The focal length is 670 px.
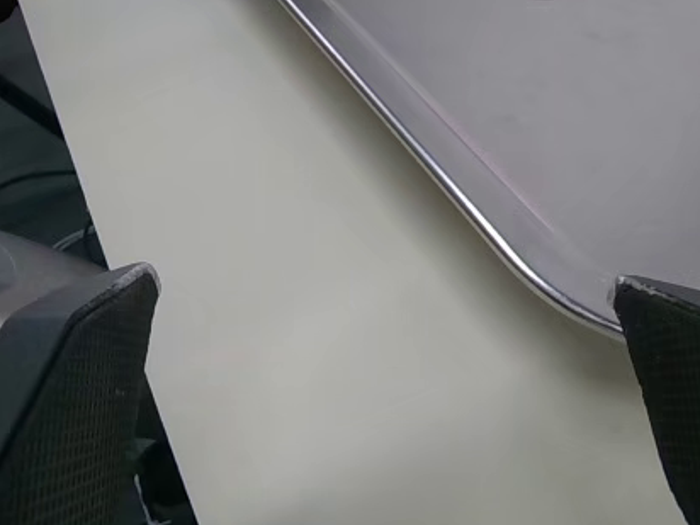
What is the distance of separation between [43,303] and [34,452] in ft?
0.073

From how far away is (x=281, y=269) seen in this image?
171mm

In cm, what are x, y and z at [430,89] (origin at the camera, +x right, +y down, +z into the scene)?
(2.5, -5.5, 20.9)

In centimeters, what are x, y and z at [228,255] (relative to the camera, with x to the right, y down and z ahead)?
(-3.2, -0.2, 17.5)

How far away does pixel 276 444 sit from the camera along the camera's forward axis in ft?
0.466

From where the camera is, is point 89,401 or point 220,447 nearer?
point 89,401

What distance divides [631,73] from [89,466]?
201 mm

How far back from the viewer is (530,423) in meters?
0.140

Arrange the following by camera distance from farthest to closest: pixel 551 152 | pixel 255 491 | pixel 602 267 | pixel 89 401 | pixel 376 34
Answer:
pixel 376 34 > pixel 551 152 > pixel 602 267 > pixel 255 491 > pixel 89 401

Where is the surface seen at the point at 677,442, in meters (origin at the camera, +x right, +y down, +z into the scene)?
(0.043, 0.023, 0.087)

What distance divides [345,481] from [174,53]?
0.167 m

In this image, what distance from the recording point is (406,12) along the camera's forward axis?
9.43 inches

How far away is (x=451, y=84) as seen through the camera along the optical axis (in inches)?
8.31

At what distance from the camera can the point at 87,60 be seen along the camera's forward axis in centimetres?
23.6

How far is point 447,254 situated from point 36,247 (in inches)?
11.84

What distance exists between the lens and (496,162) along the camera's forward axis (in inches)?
7.35

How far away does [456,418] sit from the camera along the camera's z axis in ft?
0.468

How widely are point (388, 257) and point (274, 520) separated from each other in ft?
0.228

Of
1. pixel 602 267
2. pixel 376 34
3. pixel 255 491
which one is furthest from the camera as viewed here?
pixel 376 34

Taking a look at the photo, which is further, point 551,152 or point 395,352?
point 551,152

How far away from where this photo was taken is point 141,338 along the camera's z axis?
9.3 cm

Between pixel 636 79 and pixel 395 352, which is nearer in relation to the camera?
pixel 395 352

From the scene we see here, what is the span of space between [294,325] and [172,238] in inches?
1.81
